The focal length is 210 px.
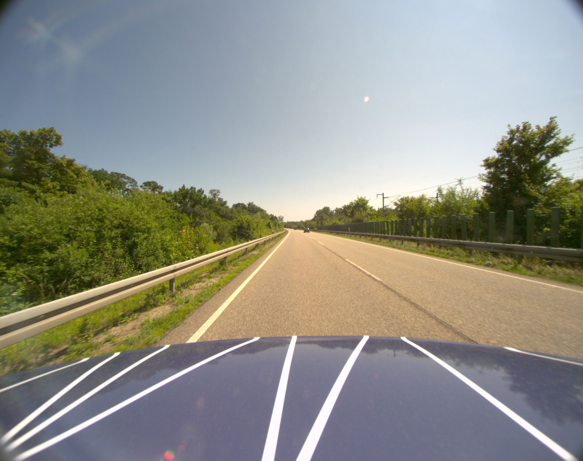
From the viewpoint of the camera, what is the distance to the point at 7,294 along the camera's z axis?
183 inches

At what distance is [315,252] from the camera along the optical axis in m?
13.9

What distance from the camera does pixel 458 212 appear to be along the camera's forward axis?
1415 centimetres

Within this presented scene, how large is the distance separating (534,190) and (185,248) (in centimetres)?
1700

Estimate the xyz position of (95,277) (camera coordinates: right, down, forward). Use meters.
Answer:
(-5.52, 1.32, 6.09)

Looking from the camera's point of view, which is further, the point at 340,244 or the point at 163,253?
the point at 340,244

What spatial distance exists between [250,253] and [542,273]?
13.3 m

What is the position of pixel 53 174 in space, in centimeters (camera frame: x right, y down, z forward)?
(-3131, -741, 2849)

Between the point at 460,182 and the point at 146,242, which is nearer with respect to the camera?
the point at 146,242

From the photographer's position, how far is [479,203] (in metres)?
12.0

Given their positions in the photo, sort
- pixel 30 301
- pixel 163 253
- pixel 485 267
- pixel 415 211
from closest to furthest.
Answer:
pixel 30 301, pixel 485 267, pixel 163 253, pixel 415 211

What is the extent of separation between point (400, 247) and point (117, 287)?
14.3m

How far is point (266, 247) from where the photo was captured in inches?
737

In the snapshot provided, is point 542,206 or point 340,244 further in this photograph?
point 340,244

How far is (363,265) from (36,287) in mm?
9969

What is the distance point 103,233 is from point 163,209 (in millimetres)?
2694

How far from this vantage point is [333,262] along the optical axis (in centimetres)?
992

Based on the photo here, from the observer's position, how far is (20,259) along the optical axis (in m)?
5.56

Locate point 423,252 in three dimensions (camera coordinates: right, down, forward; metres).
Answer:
(7.43, 1.23, 11.74)

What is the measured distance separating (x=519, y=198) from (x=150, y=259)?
1777cm

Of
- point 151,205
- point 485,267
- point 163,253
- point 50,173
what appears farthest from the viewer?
point 50,173

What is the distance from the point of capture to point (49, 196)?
2467cm

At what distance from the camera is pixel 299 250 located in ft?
50.7
